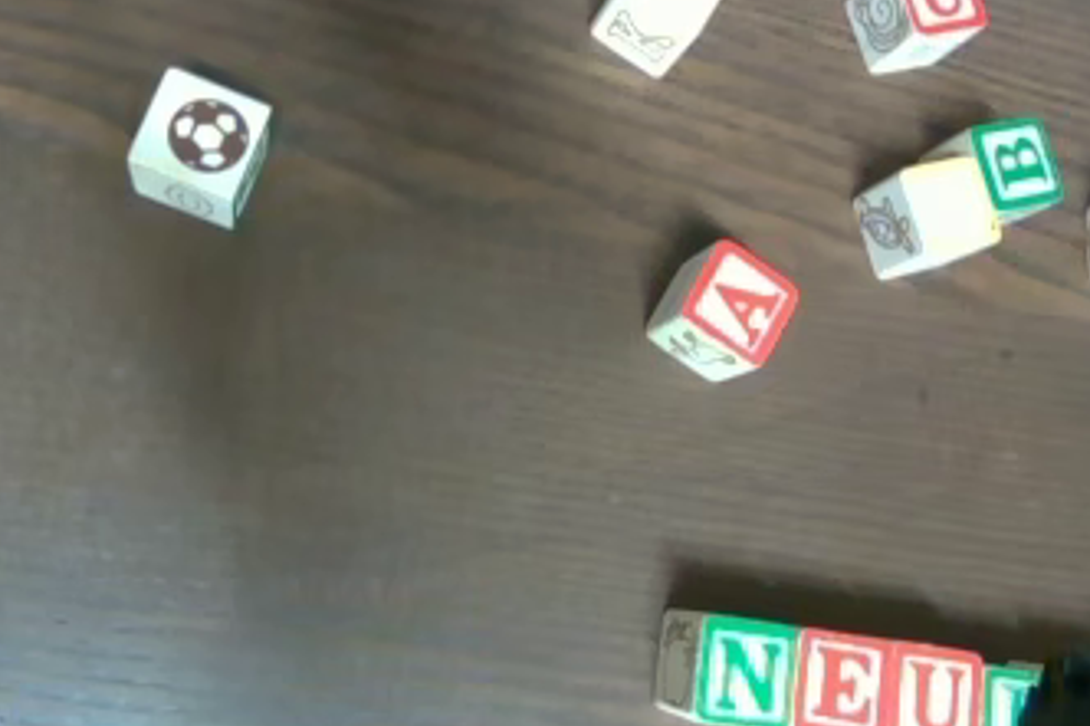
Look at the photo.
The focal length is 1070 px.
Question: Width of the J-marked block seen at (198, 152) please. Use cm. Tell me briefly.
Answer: About 3.2 centimeters, judging by the image.

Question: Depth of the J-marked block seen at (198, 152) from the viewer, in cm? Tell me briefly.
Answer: About 28.8 centimeters.

